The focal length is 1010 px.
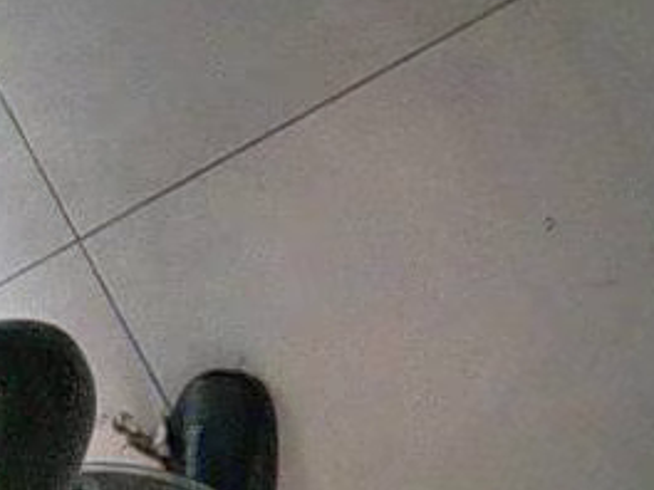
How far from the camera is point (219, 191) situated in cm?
62.5

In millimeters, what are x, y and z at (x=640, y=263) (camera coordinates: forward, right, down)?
(621, 194, 12)

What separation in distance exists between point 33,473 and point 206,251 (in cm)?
54.2

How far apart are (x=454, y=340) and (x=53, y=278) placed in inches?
9.98

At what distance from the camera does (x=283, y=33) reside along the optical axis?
627 millimetres

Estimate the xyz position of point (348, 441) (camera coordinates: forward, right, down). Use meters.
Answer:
(0.629, 0.013, 0.124)

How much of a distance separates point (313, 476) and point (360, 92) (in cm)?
24.2

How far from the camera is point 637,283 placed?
62.0cm

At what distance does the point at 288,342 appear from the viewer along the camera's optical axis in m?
0.628

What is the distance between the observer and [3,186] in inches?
24.63

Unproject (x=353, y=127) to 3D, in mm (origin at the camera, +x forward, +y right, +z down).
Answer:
(624, 16, -72)

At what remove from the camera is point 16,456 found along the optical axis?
82 mm

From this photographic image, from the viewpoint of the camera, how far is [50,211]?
0.626m

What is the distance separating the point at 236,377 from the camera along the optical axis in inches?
24.22

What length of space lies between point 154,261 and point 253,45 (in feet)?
0.483

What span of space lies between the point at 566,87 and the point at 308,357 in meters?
0.231

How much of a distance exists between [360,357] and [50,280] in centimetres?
19.9

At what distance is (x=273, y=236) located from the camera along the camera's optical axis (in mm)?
626
